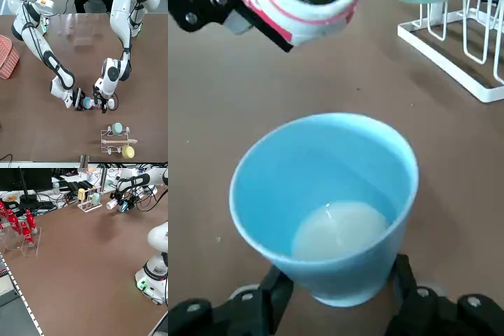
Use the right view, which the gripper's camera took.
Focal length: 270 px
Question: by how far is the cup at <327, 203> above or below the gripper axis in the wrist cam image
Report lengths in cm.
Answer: Up 3 centimetres.

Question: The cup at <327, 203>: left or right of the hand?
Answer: Left.

